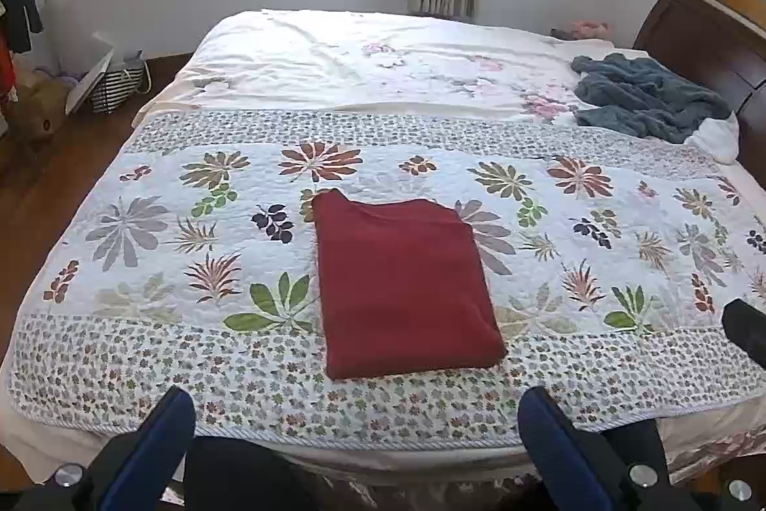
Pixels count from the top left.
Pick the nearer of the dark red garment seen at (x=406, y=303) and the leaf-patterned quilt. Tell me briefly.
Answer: Going with the dark red garment.
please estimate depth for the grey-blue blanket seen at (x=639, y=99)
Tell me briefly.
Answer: Roughly 1012 mm.
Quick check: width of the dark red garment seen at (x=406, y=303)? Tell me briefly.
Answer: About 247 mm across.
